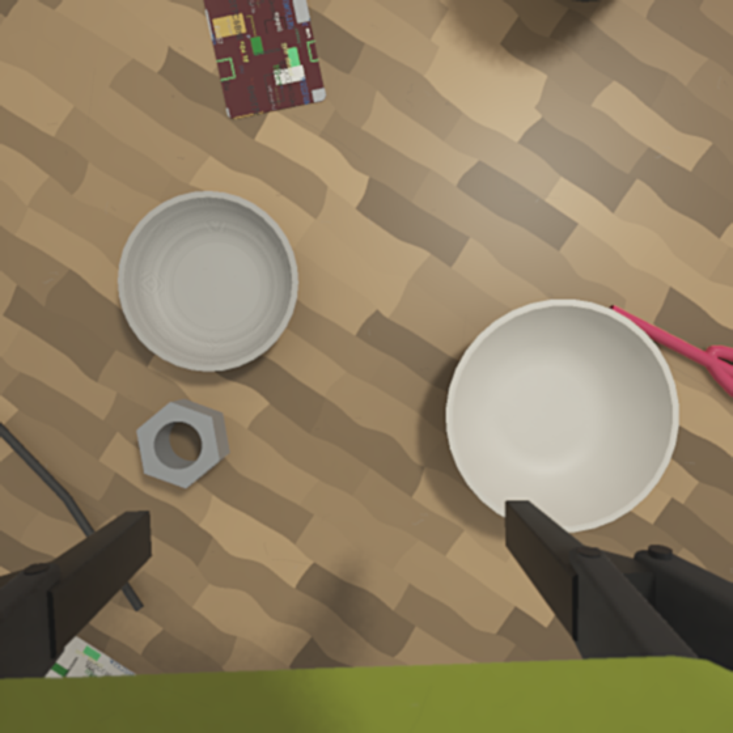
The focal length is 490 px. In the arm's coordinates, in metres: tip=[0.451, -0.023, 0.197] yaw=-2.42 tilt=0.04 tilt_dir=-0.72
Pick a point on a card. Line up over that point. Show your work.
Card: pixel (265, 55)
Where the gripper would land: (343, 450)
Error right in the picture: about -0.037 m
Error up in the picture: about 0.215 m
Picture right, in the arm's axes = (cos(yaw), sin(yaw)) = (cos(-2.42), sin(-2.42)) = (-0.751, -0.661)
Picture up, in the arm's axes = (-sin(yaw), cos(yaw)) = (0.661, -0.751)
Move = error right * picture right + error up * picture up = -0.037 * (-0.751, -0.661) + 0.215 * (0.661, -0.751) = (0.170, -0.137) m
Goal = tip + move = (0.451, -0.023) + (0.170, -0.137) = (0.621, -0.160) m
Distance to move = sqrt(0.170^2 + (-0.137)^2) = 0.218 m
Lined up to begin with (within 0.02 m)? 0.218 >= 0.02, so no
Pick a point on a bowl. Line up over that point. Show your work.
Bowl: pixel (207, 280)
Where the gripper would land: (343, 450)
Error right in the picture: about -0.070 m
Error up in the picture: about 0.094 m
Picture right, in the arm's axes = (cos(yaw), sin(yaw)) = (cos(-2.42), sin(-2.42)) = (-0.751, -0.661)
Picture up, in the arm's axes = (-sin(yaw), cos(yaw)) = (0.661, -0.751)
Move = error right * picture right + error up * picture up = -0.070 * (-0.751, -0.661) + 0.094 * (0.661, -0.751) = (0.115, -0.024) m
Goal = tip + move = (0.451, -0.023) + (0.115, -0.024) = (0.566, -0.047) m
Distance to move = sqrt(0.115^2 + (-0.024)^2) = 0.117 m
Lined up to begin with (within 0.02 m)? 0.117 >= 0.02, so no
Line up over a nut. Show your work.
Nut: pixel (161, 448)
Where the gripper would land: (343, 450)
Error right in the picture: about -0.095 m
Error up in the picture: about 0.006 m
Picture right, in the arm's axes = (cos(yaw), sin(yaw)) = (cos(-2.42), sin(-2.42)) = (-0.751, -0.661)
Picture up, in the arm's axes = (-sin(yaw), cos(yaw)) = (0.661, -0.751)
Move = error right * picture right + error up * picture up = -0.095 * (-0.751, -0.661) + 0.006 * (0.661, -0.751) = (0.075, 0.058) m
Goal = tip + move = (0.451, -0.023) + (0.075, 0.058) = (0.526, 0.035) m
Distance to move = sqrt(0.075^2 + 0.058^2) = 0.095 m
Lined up to begin with (within 0.02 m)? 0.095 >= 0.02, so no
